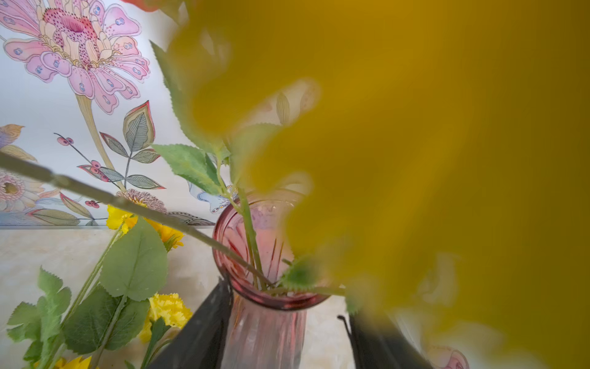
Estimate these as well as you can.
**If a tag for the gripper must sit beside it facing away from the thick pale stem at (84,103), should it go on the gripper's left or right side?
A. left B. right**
B. right

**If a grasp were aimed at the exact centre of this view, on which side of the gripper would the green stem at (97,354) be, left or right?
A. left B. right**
A. left

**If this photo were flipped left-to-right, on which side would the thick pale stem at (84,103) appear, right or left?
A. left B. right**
B. right

